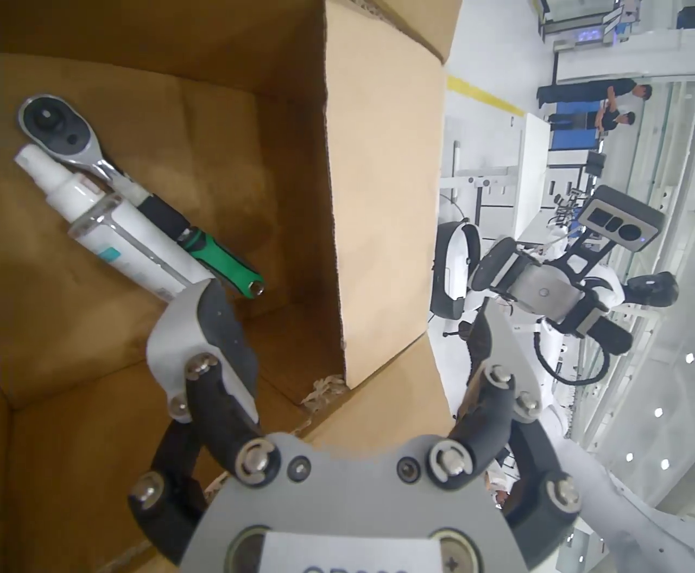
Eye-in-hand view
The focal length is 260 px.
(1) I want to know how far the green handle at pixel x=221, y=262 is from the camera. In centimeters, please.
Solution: 22.3 centimeters
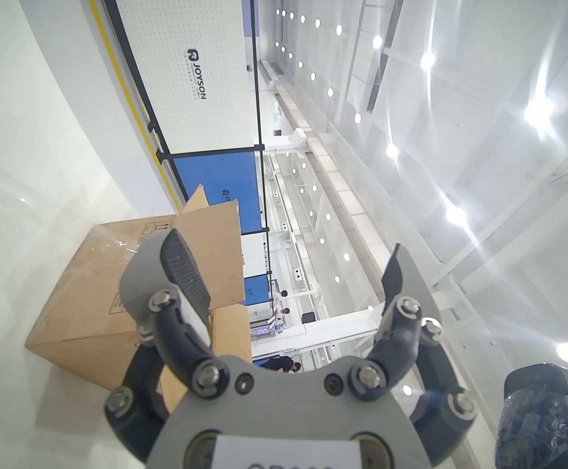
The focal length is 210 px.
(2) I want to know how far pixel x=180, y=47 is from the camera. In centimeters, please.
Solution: 168.5 centimeters
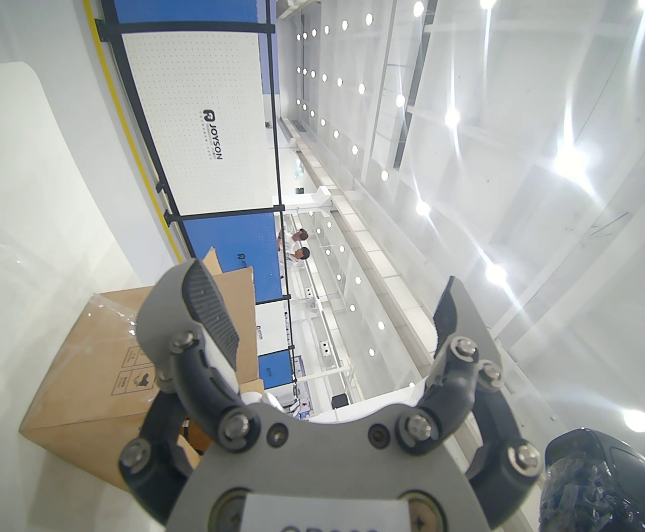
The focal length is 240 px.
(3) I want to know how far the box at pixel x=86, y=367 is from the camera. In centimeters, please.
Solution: 27.1 centimeters
